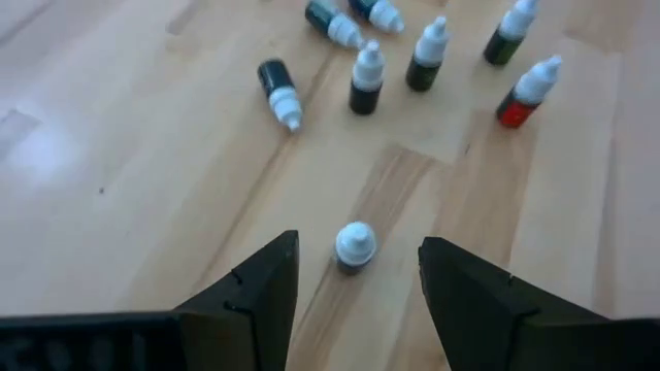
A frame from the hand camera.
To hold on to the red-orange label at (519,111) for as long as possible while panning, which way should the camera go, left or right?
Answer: right
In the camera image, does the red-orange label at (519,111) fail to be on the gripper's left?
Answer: yes
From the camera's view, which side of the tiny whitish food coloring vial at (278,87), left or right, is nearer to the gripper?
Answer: right
